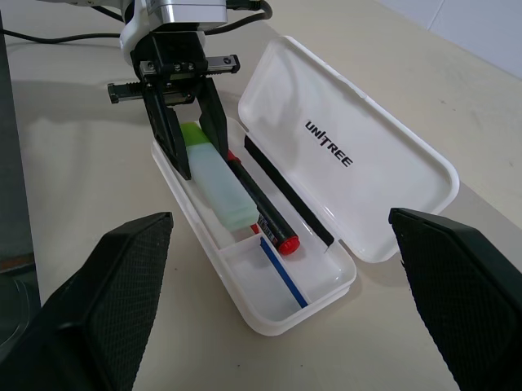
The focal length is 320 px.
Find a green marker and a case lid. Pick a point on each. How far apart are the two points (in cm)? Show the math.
Green marker: at (232, 205), depth: about 22.0 cm
Case lid: at (354, 163), depth: about 24.0 cm
Difference in the image plane: about 9.4 cm
Depth difference = 24.0 - 22.0 = 2.0 cm
Total distance = sqrt(difference in the image plane^2 + depth difference^2) = sqrt(9.4^2 + 2.0^2) = 9.6 cm
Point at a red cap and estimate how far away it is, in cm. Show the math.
Pixel: (290, 244)
Edge pixels: (280, 253), (298, 239)
Size in the image = sqrt((298 - 280)^2 + (253 - 239)^2) = 23 px
Physical size: about 1.6 cm
Distance from the camera = focal length * physical size / size in the image = 320 * 1.6 / 23 = 22.3 cm
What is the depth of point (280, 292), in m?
0.222
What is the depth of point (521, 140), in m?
0.424
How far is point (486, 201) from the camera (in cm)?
32.8
